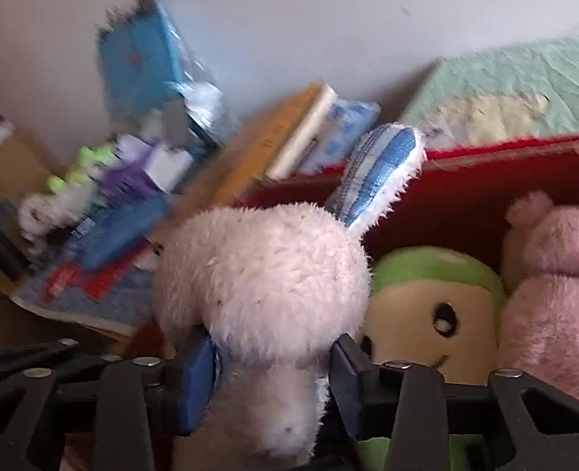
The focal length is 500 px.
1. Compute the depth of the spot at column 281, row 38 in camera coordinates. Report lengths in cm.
I'd say 73 centimeters.
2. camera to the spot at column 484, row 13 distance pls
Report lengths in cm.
The spot at column 484, row 13 sits about 53 centimeters away.
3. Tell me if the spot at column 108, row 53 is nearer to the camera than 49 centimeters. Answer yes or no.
No.
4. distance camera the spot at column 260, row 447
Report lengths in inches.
Around 5 inches.
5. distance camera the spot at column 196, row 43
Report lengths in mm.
It's roughly 821 millimeters from the lens.
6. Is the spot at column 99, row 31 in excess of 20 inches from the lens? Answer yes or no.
Yes.
